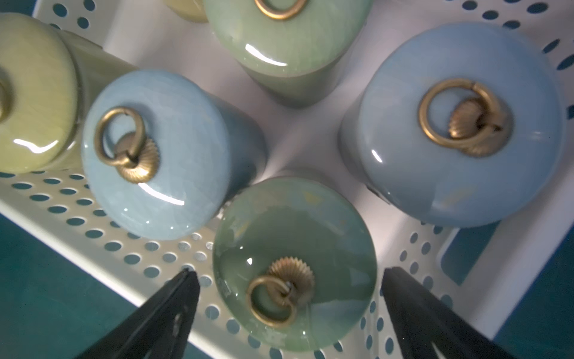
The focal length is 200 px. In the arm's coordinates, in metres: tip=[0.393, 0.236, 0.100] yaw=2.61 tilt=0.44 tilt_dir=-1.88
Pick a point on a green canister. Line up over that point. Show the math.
Green canister: pixel (295, 249)
Going straight down, the gripper lands at: (297, 287)
Gap right in the picture ≈ -0.001 m
Gap up in the picture ≈ 0.019 m
Picture right, in the arm's axes = (cos(yaw), sin(yaw)) = (cos(2.61), sin(2.61)) = (-0.862, 0.507)
Picture up, in the arm's axes = (-sin(yaw), cos(yaw)) = (-0.507, -0.862)
Move = gap right × picture right + gap up × picture up = -0.001 × (-0.862, 0.507) + 0.019 × (-0.507, -0.862) = (-0.009, -0.017) m
New position = tip + move = (0.393, 0.236) + (-0.009, -0.017) = (0.384, 0.219) m
Length of the move = √((-0.009)² + (-0.017)²) = 0.019 m
Lined up already (within 0.02 m)? 0.019 < 0.02, so yes
